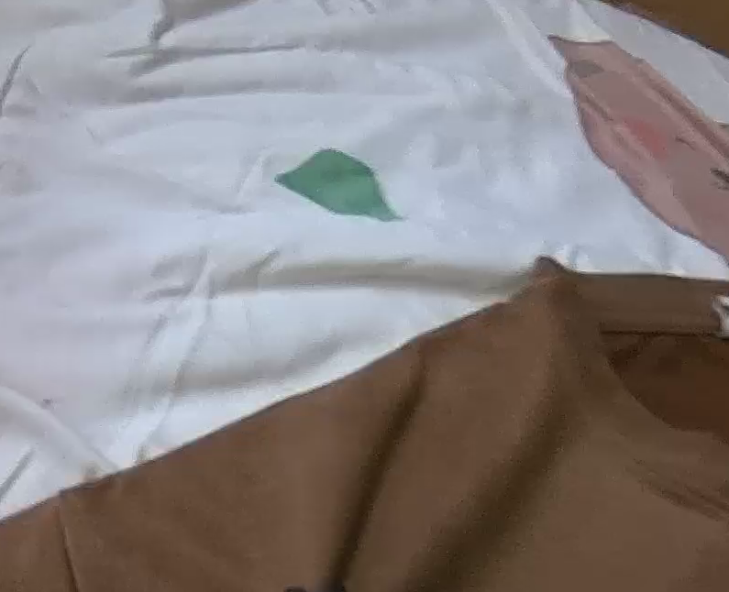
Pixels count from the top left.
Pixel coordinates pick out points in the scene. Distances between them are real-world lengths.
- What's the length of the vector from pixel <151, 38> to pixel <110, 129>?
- about 7.6 cm
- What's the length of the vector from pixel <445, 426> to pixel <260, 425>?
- about 5.8 cm
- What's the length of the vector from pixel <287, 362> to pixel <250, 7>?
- about 22.5 cm
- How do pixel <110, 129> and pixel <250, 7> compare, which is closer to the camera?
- pixel <110, 129>
